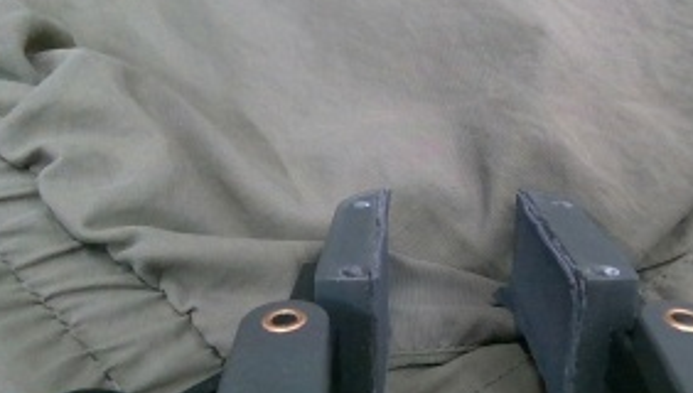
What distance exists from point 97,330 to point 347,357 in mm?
58

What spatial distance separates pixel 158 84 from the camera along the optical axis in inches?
5.98

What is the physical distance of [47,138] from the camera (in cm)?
14.1

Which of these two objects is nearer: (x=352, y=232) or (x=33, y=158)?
(x=352, y=232)

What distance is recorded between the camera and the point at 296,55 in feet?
0.49

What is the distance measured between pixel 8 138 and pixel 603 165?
0.14m

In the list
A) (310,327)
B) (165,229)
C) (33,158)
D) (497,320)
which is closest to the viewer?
(310,327)

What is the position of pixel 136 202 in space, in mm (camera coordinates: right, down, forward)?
(-44, 1, 119)

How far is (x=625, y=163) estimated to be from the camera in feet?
0.32

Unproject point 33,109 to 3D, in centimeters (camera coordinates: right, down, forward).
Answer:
(-7.8, -2.2, 14.5)

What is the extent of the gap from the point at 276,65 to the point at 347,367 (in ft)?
0.32

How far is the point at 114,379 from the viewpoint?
0.10 metres

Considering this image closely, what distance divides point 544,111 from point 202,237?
0.247ft

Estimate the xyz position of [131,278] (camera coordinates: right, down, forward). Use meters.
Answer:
(-0.043, 0.017, 0.114)

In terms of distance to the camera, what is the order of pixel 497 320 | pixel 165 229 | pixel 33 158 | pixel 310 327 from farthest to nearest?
pixel 33 158 > pixel 165 229 > pixel 497 320 > pixel 310 327

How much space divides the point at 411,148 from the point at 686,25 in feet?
0.24

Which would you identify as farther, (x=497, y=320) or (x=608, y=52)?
(x=608, y=52)

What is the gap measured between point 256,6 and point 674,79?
0.386ft

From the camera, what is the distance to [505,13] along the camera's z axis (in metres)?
0.13

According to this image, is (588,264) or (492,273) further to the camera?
(492,273)

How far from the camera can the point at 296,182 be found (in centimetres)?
11.7

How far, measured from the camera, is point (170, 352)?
0.338 ft

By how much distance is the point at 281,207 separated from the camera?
111 mm
